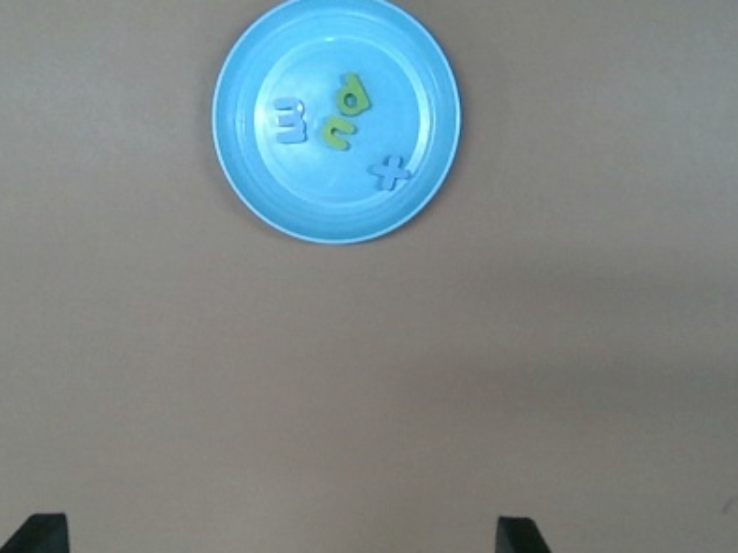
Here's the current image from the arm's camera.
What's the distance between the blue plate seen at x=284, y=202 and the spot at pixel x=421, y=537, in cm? 32.6
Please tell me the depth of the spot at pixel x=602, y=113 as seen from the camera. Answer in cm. 60.7
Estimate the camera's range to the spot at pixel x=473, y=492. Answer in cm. 65.3
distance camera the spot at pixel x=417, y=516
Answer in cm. 65.6
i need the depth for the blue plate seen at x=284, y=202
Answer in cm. 60.3
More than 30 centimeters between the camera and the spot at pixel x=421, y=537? yes
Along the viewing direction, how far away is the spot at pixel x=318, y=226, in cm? 60.1
